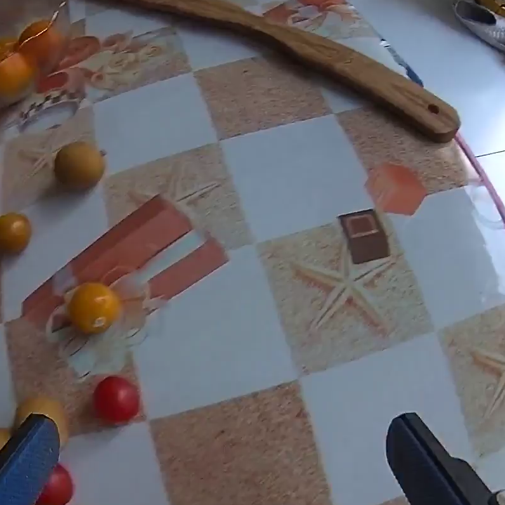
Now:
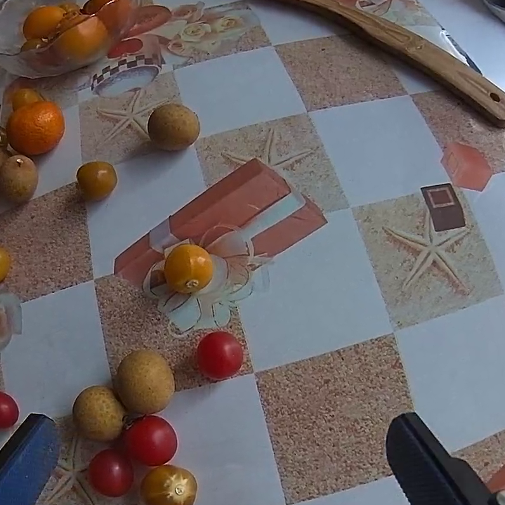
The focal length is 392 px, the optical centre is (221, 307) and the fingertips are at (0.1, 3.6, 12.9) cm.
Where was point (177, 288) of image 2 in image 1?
[82, 329]
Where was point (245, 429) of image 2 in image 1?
[139, 476]
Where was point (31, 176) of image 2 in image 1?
out of view
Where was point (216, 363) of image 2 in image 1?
[110, 409]
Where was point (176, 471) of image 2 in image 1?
out of view
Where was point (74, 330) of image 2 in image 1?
out of view
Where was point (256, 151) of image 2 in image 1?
[161, 187]
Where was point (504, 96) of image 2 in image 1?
[444, 107]
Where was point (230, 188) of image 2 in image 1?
[131, 228]
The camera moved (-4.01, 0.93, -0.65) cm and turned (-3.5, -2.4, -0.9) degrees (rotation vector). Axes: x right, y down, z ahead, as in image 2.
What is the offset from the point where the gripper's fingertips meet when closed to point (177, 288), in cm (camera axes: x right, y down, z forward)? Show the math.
In image 1: (82, 329)
Lens distortion: too large to triangulate
Depth ≈ 17.3 cm
Right of the camera = (x − centre x) × depth ÷ focal length = (177 − 221) × 17.3 ÷ 392 = -1.9 cm
Down from the camera = (y − centre y) × depth ÷ focal length = (288 − 307) × 17.3 ÷ 392 = -0.8 cm
From the fingertips = (right, down, depth) − fingertips = (-1.9, -0.8, 17.3) − (0.1, 3.6, 12.9) = (-2.0, -4.4, 4.4) cm
Between the fingers? no
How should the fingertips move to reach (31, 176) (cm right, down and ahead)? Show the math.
In image 1: out of view, so can't triangulate
Depth ≈ 19.5 cm
Right of the camera ≈ -10.8 cm
Down from the camera ≈ -7.5 cm
From the fingertips = (right, down, depth) − fingertips = (-10.8, -7.5, 19.5) − (0.1, 3.6, 12.9) = (-10.9, -11.1, 6.6) cm
Between the fingers? no
